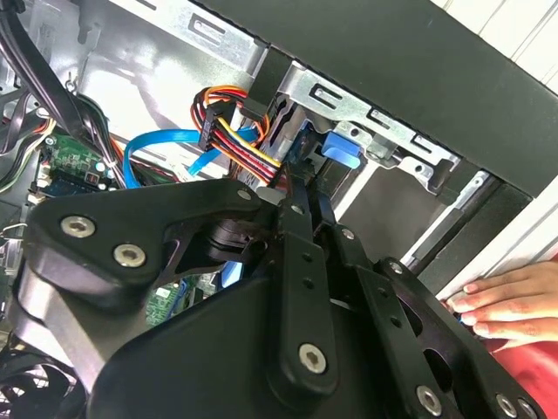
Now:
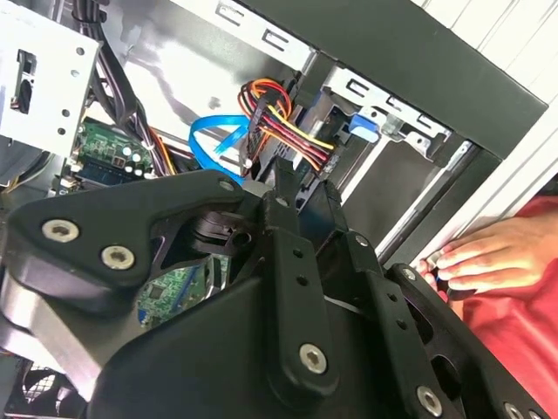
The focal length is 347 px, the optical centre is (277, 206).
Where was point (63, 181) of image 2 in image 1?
[30, 197]
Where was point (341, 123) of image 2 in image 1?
[314, 143]
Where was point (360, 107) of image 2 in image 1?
[336, 123]
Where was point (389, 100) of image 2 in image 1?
[371, 114]
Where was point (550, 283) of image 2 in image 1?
out of view
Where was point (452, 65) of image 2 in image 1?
[458, 68]
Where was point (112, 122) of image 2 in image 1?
hidden
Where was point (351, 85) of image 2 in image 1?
[317, 93]
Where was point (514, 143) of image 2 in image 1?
[550, 176]
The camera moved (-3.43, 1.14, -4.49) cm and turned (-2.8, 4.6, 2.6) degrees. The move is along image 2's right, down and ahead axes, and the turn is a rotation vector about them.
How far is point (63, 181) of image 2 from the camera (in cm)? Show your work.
Same point in image 1: (30, 197)
Lens distortion: small
With the camera's turn undone = (30, 197) rotated by (2.8, -4.6, -2.6) degrees = (-16, 191)
Disparity in x = -16 - 63 = -79 px
Pixels from centre = -16 - 277 = -293 px
Depth = (focal length · move right - pixels from centre · move ahead) / disparity = (347 · (-3.43) - (-293) · (-4.49)) / (-79) = (-1190.21 - 1315.57) / (-79) = -2505.78 / (-79) = 31.7 cm
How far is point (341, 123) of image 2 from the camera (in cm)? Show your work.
Same point in image 1: (314, 143)
Lens distortion: small
With the camera's turn undone = (314, 143) rotated by (2.8, -4.6, -2.6) degrees = (283, 125)
Disparity in x = 283 - 341 = -58 px
Pixels from centre = 283 - 277 = 6 px
Depth = (focal length · move right - pixels from centre · move ahead) / disparity = (347 · (-3.43) - 6 · (-4.49)) / (-58) = (-1190.21 - (-26.94)) / (-58) = -1163.27 / (-58) = 20.1 cm
